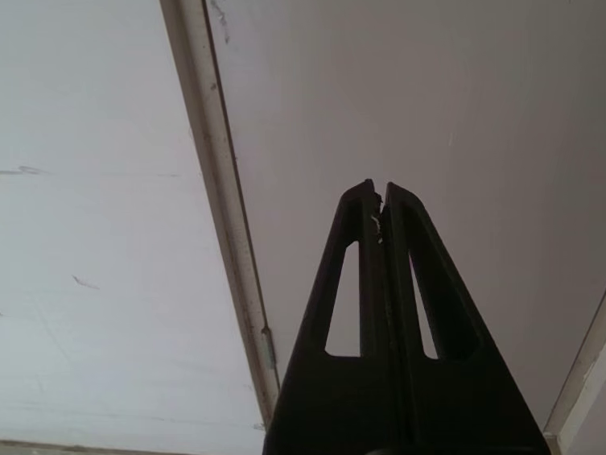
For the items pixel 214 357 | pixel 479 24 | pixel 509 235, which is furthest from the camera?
pixel 214 357

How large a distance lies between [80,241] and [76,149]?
0.518ft

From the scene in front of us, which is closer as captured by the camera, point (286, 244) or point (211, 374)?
point (286, 244)

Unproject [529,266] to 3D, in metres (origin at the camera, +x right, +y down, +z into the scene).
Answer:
(0.309, 0.054, 0.698)

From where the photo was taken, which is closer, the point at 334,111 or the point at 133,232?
the point at 334,111

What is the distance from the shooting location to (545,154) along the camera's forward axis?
22.87 inches

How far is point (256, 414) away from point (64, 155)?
59.3 centimetres

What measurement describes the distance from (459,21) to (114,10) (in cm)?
33.5

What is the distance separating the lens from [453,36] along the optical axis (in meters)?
0.512

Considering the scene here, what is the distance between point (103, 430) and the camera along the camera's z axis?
1.123 m

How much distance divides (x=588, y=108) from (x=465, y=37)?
0.157m

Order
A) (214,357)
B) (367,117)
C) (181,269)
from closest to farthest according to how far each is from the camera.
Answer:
1. (367,117)
2. (181,269)
3. (214,357)

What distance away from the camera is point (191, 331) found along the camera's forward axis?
2.773 ft

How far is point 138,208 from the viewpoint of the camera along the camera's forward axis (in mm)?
687

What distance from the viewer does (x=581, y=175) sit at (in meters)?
0.594

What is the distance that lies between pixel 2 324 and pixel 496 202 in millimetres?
812

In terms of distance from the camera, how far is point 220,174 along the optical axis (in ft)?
2.188

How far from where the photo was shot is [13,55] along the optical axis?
566 millimetres

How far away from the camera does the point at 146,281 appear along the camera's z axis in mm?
781

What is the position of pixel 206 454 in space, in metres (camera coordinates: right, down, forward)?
(-0.203, 0.484, 1.138)

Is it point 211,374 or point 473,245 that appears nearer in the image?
point 473,245

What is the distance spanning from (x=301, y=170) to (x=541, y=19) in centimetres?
30.6

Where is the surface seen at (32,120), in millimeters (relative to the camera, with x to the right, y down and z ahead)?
(-307, -122, 618)
